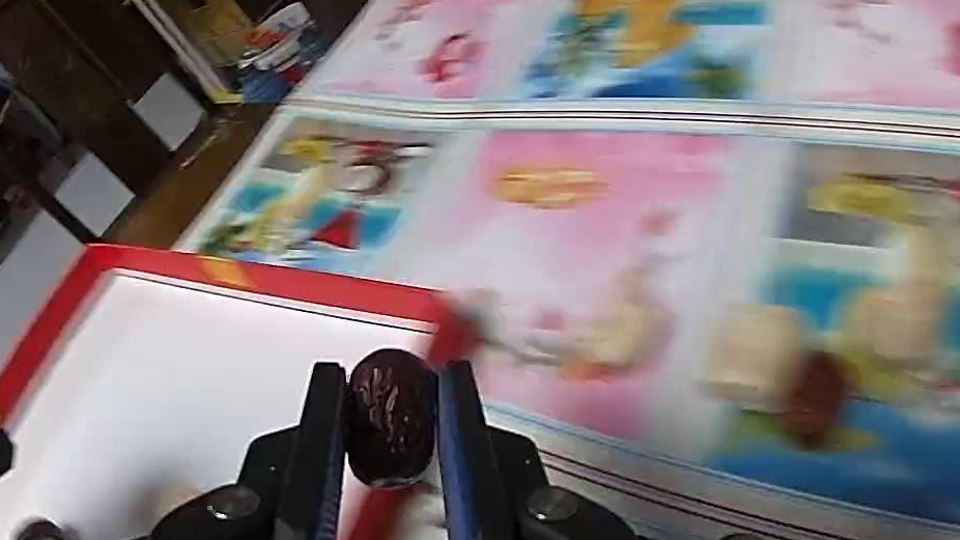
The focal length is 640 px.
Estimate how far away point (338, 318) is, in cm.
26.1
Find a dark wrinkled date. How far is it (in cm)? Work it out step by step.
Pixel: (390, 389)
Edge pixels: (389, 486), (393, 349)
Apparent size = √((393 - 389)² + (486 - 349)²) = 137 px
Physical size ≈ 2.7 cm
Distance = focal length · physical size / apparent size = 640 · 2.7 / 137 = 12.6 cm
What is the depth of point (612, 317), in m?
0.201
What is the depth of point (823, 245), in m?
0.170
